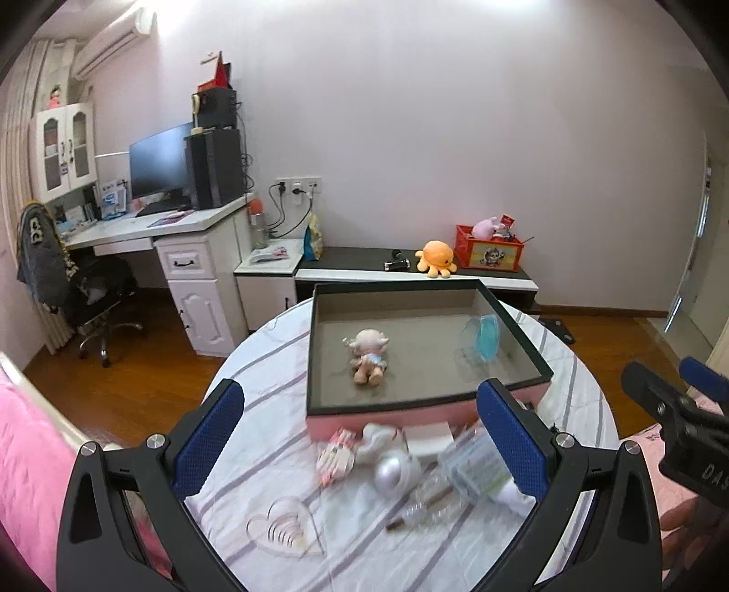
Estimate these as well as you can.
**Determine the additional camera distance of the surface at <517, 229> over the surface at <461, 120>. Report lengths in m. Number only.**
0.27

**depth from camera for the surface at <388, 109>
Report lengths in m. Number only.**
1.14

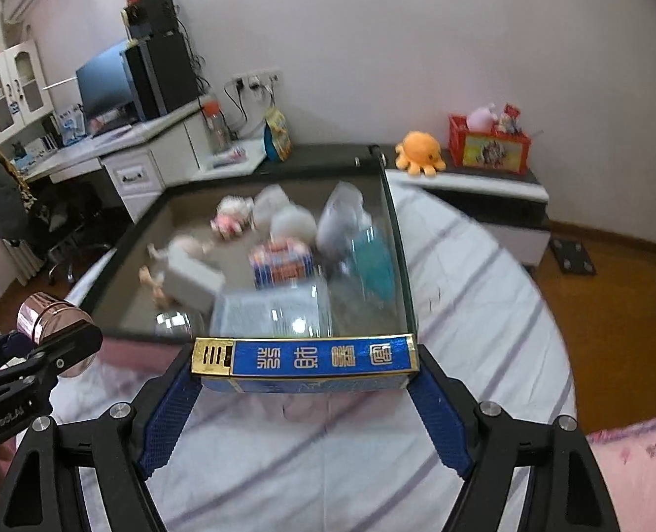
**depth from camera for the surface at <423, 287>
Report lengths in m. Number only.**
0.26

